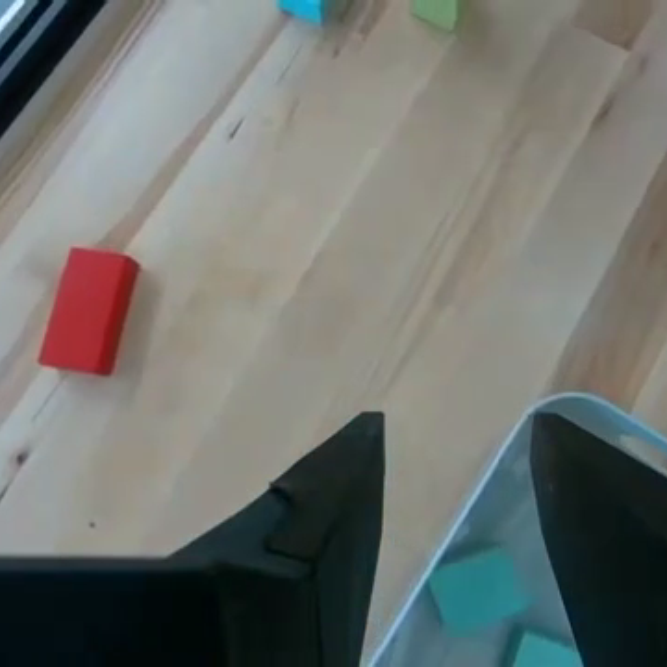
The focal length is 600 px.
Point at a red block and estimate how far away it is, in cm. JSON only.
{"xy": [89, 308], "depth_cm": 28.3}
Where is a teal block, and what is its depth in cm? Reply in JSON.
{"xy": [477, 591], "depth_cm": 26.3}
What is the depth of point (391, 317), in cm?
29.8
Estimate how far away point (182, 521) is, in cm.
27.8
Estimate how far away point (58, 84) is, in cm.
31.9
